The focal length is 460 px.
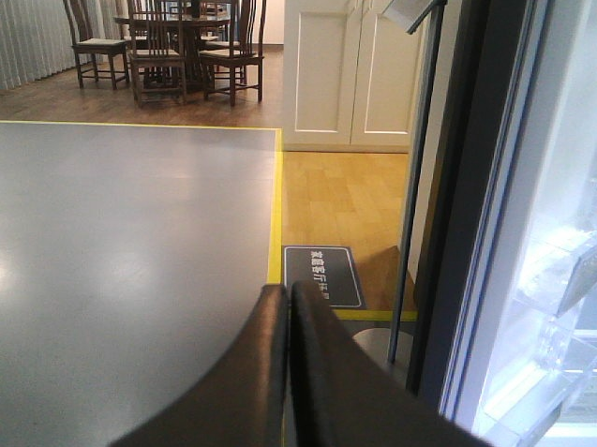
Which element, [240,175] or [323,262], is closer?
[323,262]

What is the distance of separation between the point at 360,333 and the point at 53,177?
83.76 inches

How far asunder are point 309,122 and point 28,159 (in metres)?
1.884

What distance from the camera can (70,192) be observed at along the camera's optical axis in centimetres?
251.4

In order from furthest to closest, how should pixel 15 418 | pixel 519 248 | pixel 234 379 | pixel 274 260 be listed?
pixel 274 260 > pixel 15 418 > pixel 519 248 > pixel 234 379

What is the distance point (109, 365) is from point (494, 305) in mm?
1187

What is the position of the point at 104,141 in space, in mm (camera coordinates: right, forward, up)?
(-1429, 3370, 608)

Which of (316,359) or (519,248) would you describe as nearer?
(316,359)

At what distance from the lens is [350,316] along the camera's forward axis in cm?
163.2

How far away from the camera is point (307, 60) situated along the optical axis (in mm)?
3075

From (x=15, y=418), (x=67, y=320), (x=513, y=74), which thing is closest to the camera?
(x=513, y=74)

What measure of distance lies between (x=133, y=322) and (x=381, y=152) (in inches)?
90.24

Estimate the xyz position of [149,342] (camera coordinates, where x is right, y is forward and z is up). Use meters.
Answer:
(-0.472, 1.481, -0.377)

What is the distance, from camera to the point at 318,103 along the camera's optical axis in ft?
10.577

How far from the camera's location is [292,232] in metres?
2.180

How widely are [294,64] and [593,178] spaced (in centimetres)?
262.6

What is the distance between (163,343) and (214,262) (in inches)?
19.10

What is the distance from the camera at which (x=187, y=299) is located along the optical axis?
168.1cm

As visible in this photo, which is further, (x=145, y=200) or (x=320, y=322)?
(x=145, y=200)

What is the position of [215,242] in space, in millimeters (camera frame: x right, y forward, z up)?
(-372, 2060, -84)

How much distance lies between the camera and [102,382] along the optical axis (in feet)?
4.366

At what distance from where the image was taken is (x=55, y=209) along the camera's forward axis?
2.323 m

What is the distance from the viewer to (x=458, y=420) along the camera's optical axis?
2.142ft
